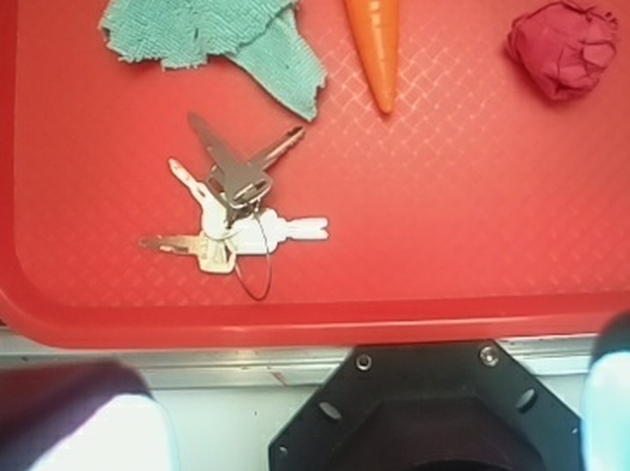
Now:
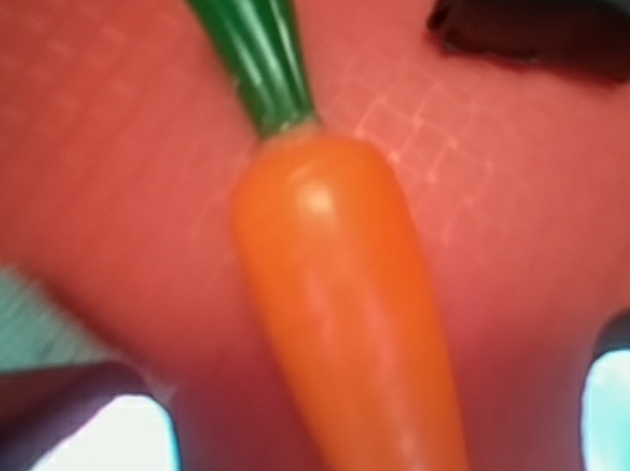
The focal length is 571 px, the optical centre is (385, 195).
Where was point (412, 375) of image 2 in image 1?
out of view
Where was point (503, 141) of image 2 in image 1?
out of view
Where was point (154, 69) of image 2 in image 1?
out of view
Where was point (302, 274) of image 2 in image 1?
out of view
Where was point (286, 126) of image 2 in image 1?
out of view
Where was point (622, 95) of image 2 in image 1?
out of view
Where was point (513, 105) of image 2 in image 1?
out of view
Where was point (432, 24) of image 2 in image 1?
out of view
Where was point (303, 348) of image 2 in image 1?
out of view
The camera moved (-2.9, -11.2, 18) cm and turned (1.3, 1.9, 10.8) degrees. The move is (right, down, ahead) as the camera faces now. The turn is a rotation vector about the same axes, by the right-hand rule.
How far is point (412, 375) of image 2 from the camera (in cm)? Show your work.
Match in image 1: out of view, so can't triangulate
Estimated depth ≈ 8.7 cm
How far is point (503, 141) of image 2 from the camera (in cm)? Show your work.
Match in image 1: out of view, so can't triangulate
Estimated depth ≈ 11.3 cm
